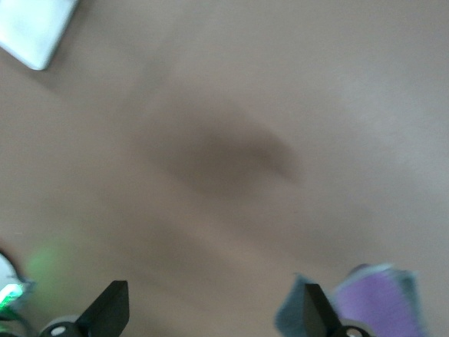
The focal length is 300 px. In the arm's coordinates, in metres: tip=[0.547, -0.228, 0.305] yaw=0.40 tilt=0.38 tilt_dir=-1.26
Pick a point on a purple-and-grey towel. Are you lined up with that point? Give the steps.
Purple-and-grey towel: pixel (371, 303)
Where the gripper would land: (235, 136)
Gap right in the image ≈ 0.102 m
Gap up in the image ≈ -0.037 m
Image right, in the arm's axes = (cos(yaw), sin(yaw)) = (cos(0.40), sin(0.40)) = (0.921, 0.389)
Image up, in the arm's axes = (-sin(yaw), cos(yaw)) = (-0.389, 0.921)
Move = gap right × image right + gap up × image up = 0.102 × (0.921, 0.389) + (-0.037) × (-0.389, 0.921) = (0.108, 0.006) m
New position = tip + move = (0.547, -0.228) + (0.108, 0.006) = (0.655, -0.222) m
Distance to move = √(0.108² + 0.006²) = 0.108 m
Lined up (within 0.02 m)? 0.108 ≥ 0.02, so no
